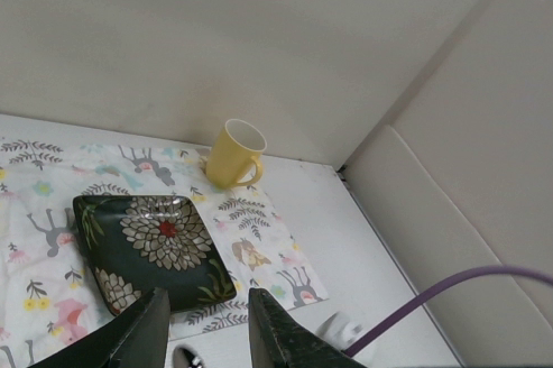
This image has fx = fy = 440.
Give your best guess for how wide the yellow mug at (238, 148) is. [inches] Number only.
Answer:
3.4
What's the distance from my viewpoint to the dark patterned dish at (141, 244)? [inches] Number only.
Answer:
23.9
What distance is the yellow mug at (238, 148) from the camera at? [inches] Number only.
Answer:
28.1
